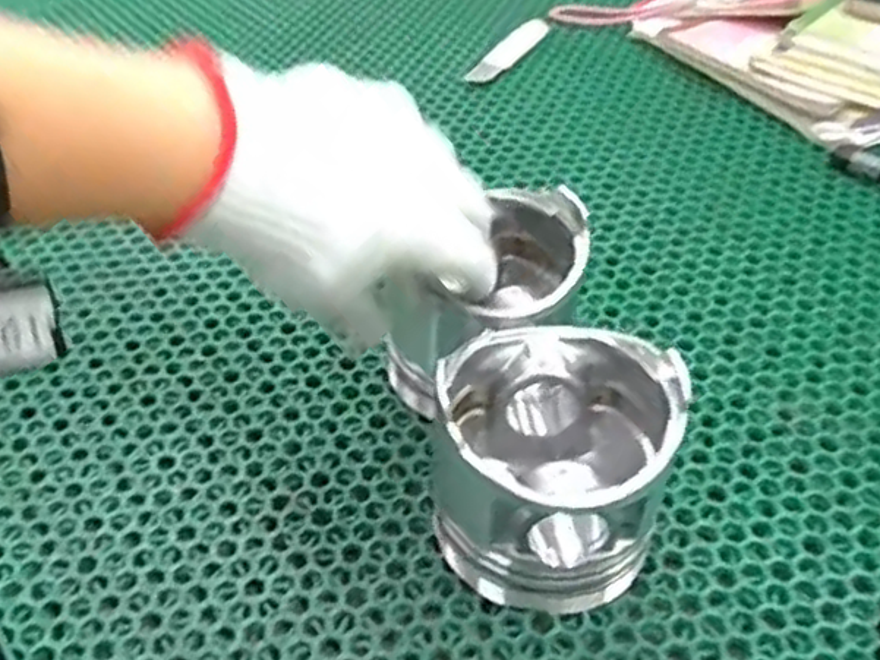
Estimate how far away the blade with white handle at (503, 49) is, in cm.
69.9
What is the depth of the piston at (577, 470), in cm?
36.6
